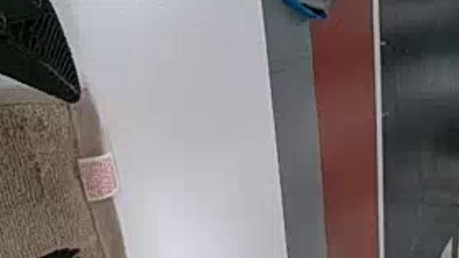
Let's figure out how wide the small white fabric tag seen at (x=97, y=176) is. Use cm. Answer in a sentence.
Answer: For the small white fabric tag seen at (x=97, y=176), the width is 1.9 cm.
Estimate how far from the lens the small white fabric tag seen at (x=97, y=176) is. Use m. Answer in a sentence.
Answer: The small white fabric tag seen at (x=97, y=176) lies at roughly 0.216 m from the camera.
